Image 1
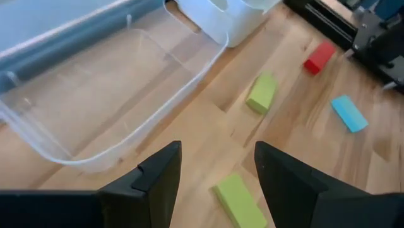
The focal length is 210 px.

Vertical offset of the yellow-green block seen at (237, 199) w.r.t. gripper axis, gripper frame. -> 0.096m down
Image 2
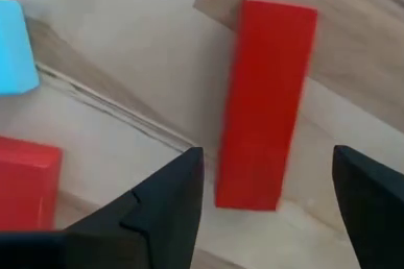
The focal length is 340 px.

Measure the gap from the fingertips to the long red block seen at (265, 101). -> 0.021m
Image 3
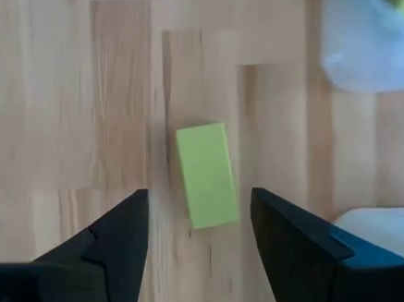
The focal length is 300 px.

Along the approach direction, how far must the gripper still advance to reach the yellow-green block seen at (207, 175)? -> 0.067m
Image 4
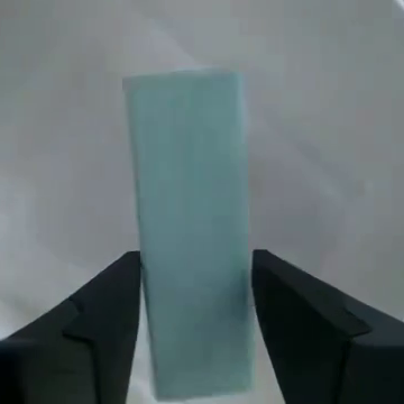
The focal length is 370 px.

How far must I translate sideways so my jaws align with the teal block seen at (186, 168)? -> 0.005m left
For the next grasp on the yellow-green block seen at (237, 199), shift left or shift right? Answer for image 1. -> right
